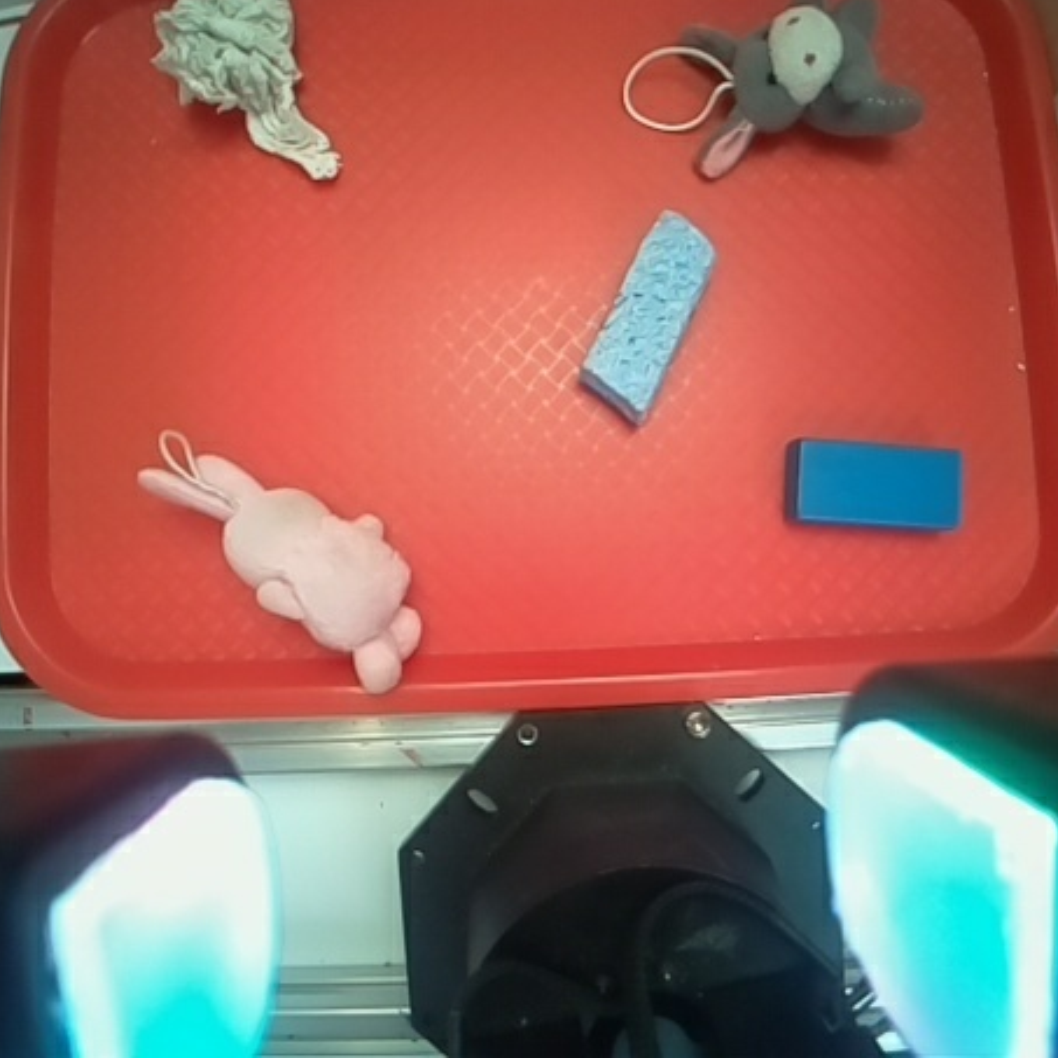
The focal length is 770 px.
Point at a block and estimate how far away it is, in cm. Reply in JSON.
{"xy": [627, 367], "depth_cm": 26.5}
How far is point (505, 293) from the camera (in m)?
0.280
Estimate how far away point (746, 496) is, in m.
0.280
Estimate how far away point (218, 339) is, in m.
0.274
